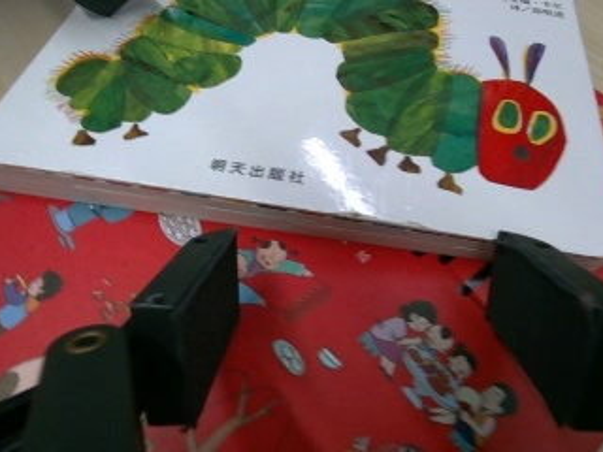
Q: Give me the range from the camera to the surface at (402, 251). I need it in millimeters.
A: The surface at (402, 251) sits about 112 millimeters away.
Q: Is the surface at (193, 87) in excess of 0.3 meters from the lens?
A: No
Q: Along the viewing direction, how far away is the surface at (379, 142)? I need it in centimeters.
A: Somewhere near 11.4 centimeters.
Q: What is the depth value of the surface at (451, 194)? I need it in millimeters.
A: The surface at (451, 194) sits about 106 millimeters away.
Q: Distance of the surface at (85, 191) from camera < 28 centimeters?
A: Yes
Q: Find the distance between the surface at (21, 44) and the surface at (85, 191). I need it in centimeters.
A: Just about 11.2 centimeters.
